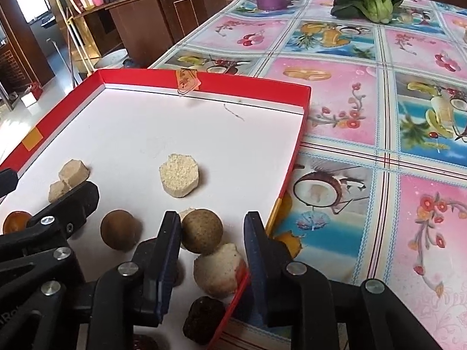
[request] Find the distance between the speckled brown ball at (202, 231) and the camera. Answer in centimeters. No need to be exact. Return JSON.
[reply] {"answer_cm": 12}
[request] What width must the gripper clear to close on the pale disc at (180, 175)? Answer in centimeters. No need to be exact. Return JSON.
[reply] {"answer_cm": 3}
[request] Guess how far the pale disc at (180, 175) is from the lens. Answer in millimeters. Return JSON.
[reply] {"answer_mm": 174}
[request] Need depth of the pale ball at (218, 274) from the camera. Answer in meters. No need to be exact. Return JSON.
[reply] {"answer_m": 0.12}
